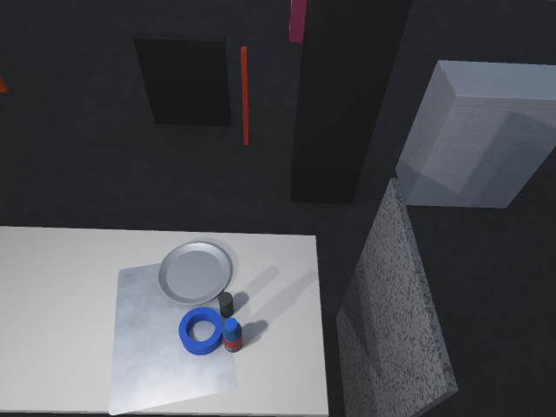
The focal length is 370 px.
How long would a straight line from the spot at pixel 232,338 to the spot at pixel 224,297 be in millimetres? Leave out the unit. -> 119
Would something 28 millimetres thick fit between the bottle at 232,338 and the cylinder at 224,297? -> yes
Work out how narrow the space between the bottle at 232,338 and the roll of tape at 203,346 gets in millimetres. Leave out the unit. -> 8
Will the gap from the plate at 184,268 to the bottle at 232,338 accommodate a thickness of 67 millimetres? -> yes
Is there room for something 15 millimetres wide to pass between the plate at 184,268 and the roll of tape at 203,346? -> yes
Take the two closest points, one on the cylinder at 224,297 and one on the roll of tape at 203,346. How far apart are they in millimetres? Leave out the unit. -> 14
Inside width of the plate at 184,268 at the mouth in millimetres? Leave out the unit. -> 207
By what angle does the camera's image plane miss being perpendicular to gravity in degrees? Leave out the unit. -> 40
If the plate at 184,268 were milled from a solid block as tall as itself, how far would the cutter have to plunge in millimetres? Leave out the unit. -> 12
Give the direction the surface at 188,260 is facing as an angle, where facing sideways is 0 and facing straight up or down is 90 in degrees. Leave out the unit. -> 90
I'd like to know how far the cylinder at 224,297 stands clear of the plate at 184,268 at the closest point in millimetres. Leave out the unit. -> 34
